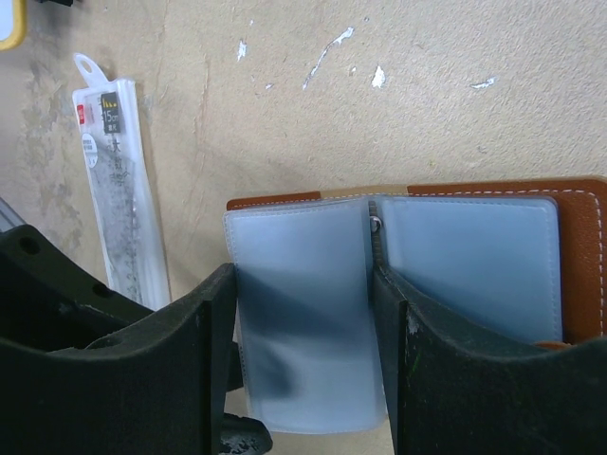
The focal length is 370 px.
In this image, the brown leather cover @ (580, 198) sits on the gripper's right.
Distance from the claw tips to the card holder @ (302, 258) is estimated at 1.3 centimetres.
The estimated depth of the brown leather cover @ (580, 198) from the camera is 10.6 centimetres.
